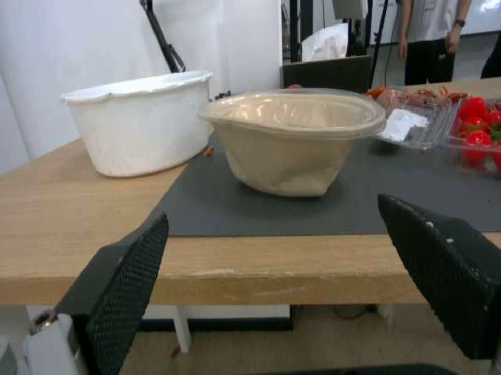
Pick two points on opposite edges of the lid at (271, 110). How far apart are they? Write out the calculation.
Physical span ≈ 20.3 cm
Edge pixels: (202, 107), (384, 116)
Span in pixels = √((384 - 202)² + (116 - 107)²) = 182 px
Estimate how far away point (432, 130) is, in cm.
33.1
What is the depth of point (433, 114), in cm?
39.3
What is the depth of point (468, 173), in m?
0.276
